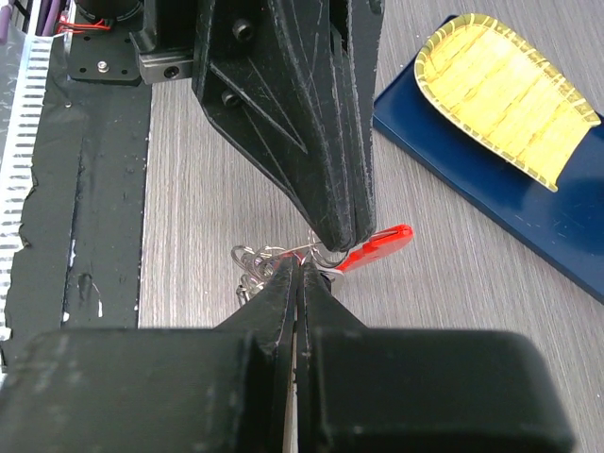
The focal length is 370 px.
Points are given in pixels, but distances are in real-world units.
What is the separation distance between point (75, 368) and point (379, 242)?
0.16 meters

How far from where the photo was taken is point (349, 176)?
124 mm

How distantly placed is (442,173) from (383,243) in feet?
0.80

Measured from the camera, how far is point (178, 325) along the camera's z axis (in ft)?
1.05

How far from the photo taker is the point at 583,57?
496 millimetres

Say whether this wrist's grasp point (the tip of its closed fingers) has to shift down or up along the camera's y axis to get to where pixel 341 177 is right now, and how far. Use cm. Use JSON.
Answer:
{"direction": "up", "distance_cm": 3.4}

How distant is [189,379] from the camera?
3.2cm

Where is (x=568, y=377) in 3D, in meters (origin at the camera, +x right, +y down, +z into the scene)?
(0.260, 0.149, 0.359)

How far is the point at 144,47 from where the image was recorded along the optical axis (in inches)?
5.16

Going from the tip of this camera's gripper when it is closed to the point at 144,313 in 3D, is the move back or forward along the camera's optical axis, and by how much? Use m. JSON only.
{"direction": "forward", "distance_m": 0.170}

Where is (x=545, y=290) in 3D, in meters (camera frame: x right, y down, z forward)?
(0.254, 0.067, 0.383)

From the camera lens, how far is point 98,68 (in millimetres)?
373

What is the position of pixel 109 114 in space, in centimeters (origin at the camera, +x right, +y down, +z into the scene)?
(-19.4, -11.2, 36.7)

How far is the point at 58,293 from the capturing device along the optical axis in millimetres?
312

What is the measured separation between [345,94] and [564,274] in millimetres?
392

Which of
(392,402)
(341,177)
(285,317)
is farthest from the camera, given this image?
(341,177)

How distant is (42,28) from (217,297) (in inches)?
13.42

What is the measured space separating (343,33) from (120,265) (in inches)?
11.63

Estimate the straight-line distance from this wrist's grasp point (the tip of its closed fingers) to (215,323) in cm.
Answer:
20.4

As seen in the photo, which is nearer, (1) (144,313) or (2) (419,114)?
(1) (144,313)

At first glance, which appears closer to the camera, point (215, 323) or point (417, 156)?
point (215, 323)

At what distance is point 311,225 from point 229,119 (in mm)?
53

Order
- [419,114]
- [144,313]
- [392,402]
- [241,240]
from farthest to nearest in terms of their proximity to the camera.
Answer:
[419,114] → [241,240] → [144,313] → [392,402]

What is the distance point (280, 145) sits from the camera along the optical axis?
0.448 ft

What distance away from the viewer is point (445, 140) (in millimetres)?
418

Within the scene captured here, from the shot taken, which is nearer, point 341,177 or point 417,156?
point 341,177

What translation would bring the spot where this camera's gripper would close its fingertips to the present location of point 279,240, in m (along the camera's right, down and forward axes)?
(-0.020, -0.004, 0.208)
